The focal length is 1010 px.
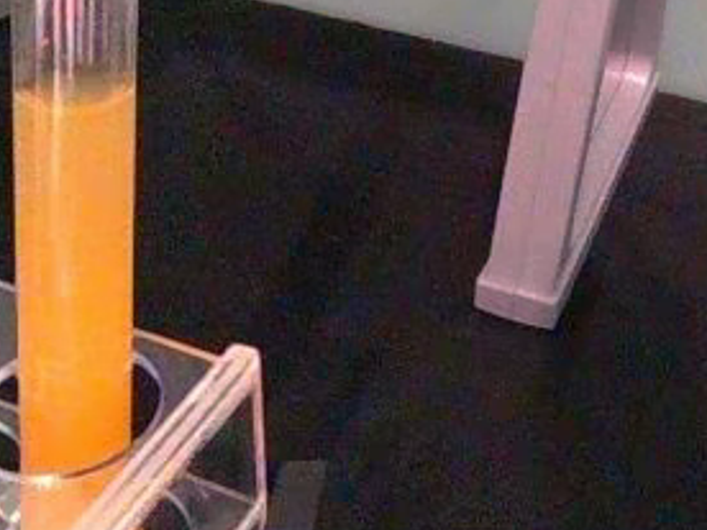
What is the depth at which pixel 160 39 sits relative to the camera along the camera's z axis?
45.1cm

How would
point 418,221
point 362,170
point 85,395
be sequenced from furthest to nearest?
1. point 362,170
2. point 418,221
3. point 85,395

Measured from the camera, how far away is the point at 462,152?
14.99 inches

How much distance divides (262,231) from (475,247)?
2.75 inches

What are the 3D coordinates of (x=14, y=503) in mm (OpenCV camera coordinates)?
(-51, 36, 165)

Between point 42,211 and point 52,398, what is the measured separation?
0.101ft

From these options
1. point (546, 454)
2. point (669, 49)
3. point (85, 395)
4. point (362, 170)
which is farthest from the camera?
point (669, 49)

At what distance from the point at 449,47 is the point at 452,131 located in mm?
76

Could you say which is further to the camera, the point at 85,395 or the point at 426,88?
the point at 426,88

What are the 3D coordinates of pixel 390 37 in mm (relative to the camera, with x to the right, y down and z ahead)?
(17, -106, 461)

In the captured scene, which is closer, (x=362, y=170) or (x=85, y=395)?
(x=85, y=395)

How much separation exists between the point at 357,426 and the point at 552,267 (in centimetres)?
7.3

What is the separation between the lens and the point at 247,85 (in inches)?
16.52

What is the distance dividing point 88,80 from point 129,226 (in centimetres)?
2.5

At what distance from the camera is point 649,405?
27.6 centimetres

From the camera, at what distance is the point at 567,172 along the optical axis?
0.921 feet

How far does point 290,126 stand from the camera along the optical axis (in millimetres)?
394

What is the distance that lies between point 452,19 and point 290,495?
1.065ft

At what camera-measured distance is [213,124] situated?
39.4cm

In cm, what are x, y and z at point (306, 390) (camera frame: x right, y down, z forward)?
(-1.2, 3.3, 28.1)

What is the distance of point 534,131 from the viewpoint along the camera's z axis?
0.921 ft

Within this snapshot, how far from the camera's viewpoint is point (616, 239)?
33.7cm
